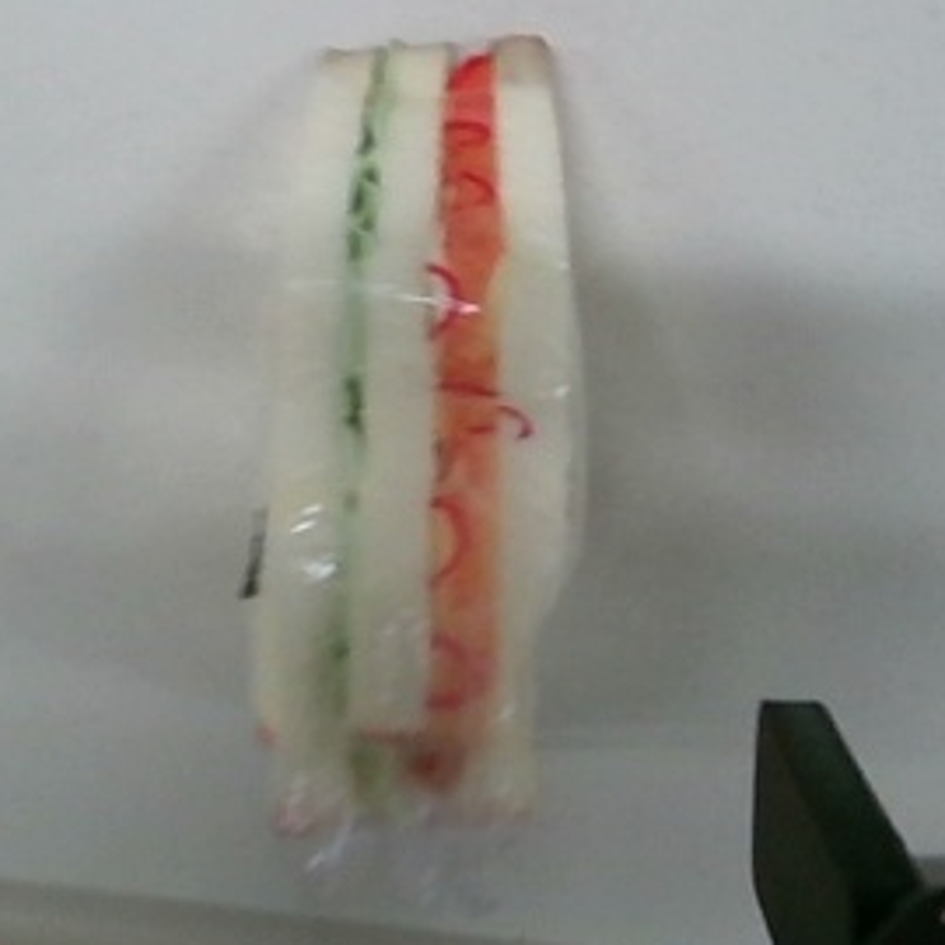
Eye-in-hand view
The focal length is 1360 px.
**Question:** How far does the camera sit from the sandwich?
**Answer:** About 22.1 cm.

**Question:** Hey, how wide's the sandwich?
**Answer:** About 5.3 cm.

